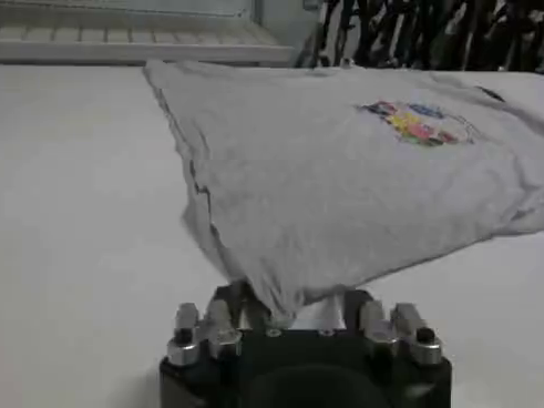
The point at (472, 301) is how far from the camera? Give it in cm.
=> 23.7 cm.
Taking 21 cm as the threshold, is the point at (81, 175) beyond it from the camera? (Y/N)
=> Y.
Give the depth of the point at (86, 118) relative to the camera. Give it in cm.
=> 35.9 cm.
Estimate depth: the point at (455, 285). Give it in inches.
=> 9.6 in.
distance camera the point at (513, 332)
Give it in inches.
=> 8.8 in.
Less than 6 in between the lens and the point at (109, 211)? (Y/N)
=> N.
